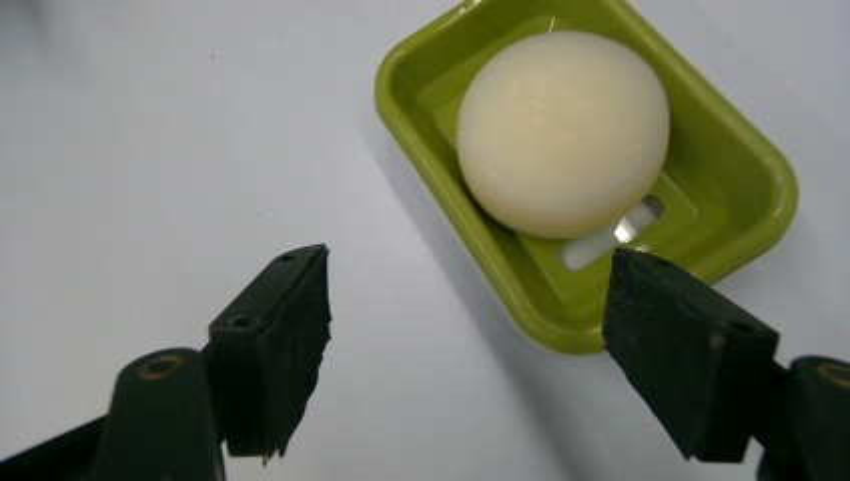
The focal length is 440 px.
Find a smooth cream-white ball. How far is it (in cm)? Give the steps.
Pixel: (564, 117)
Endpoints: (458, 135), (668, 135)
Size in pixels = 668 - 458 = 210 px
Real size ≈ 6.2 cm
Distance from the camera = focal length * real size / size in pixels = 440 * 6.2 / 210 = 13.0 cm
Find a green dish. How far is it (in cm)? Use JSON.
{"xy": [724, 191], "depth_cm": 14.3}
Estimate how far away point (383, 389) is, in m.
0.168
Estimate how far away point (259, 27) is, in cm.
22.7
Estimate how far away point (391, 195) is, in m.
0.187
